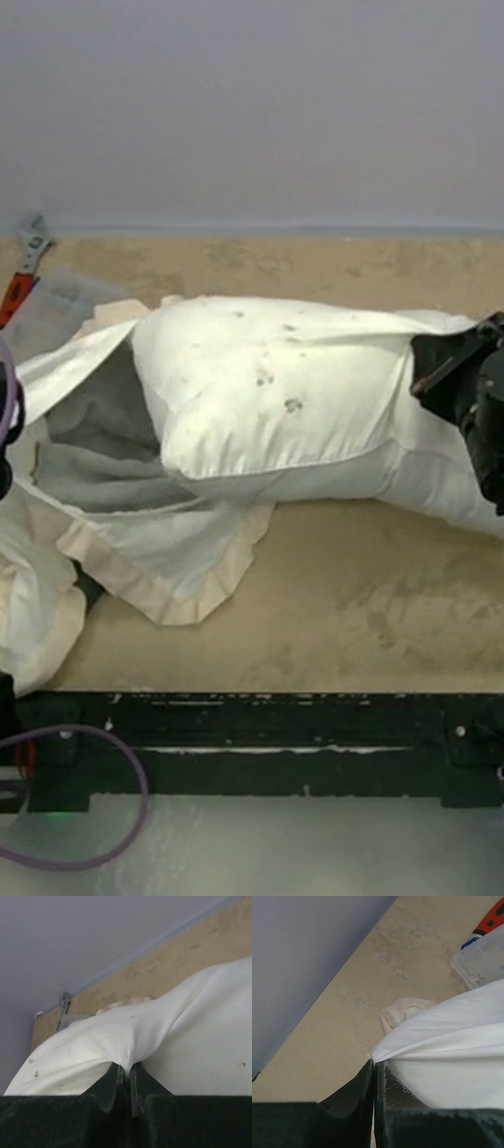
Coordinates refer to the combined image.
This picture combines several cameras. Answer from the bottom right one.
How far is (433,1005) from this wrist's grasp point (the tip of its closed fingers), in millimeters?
254

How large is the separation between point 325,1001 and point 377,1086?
0.345m

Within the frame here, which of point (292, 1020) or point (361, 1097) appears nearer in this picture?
point (361, 1097)

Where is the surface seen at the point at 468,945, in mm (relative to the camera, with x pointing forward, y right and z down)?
(355, 146, -124)

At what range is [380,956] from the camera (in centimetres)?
42.7

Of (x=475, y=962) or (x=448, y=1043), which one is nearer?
(x=448, y=1043)

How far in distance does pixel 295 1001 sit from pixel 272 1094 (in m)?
0.162

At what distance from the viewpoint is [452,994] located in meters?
0.378

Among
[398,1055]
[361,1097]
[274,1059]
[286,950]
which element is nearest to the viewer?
[361,1097]

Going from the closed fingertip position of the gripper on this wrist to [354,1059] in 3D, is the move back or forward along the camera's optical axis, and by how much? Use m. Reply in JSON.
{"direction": "forward", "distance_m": 0.230}

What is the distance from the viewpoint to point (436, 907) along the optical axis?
43.9 cm

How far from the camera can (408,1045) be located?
142 mm

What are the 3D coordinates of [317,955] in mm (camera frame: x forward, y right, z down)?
(394, -104, -114)

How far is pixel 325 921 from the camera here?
372mm

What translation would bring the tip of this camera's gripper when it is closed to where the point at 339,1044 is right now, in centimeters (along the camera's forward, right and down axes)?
(24.2, -6.6, 1.4)

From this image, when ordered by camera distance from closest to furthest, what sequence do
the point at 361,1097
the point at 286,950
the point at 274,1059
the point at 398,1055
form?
the point at 361,1097 < the point at 398,1055 < the point at 286,950 < the point at 274,1059

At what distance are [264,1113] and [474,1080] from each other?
0.145 metres

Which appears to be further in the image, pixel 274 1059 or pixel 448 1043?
pixel 274 1059

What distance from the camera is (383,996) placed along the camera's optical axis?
401 mm

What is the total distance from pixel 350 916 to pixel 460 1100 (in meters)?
0.372

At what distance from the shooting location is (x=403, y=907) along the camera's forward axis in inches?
17.83

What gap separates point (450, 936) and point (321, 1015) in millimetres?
280

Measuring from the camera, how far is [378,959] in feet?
1.397

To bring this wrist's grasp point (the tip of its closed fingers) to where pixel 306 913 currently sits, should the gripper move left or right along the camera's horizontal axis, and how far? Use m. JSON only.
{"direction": "left", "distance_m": 0.105}

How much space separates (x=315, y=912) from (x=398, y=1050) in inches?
11.69

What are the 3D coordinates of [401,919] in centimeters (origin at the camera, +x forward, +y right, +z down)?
(44.5, 4.7, -20.2)

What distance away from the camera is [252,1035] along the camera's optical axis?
1.222 feet
